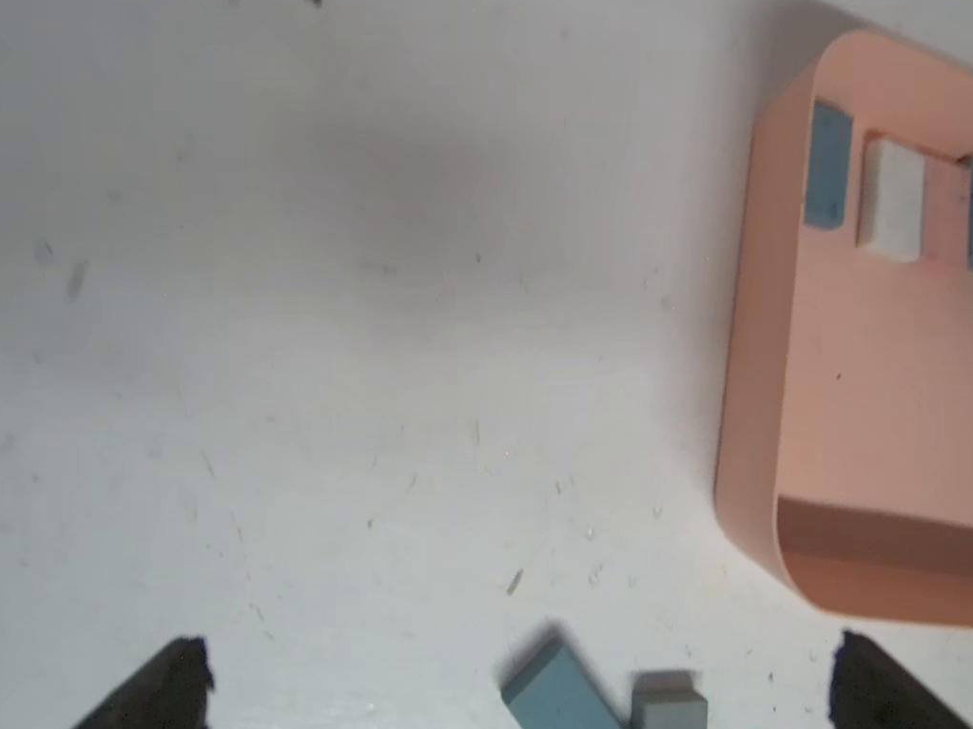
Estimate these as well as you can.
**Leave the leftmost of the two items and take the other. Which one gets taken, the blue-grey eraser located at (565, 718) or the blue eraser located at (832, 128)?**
the blue eraser

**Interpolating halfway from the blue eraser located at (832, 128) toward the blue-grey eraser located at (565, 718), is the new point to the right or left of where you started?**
left

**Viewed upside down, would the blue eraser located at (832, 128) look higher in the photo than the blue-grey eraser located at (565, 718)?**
no

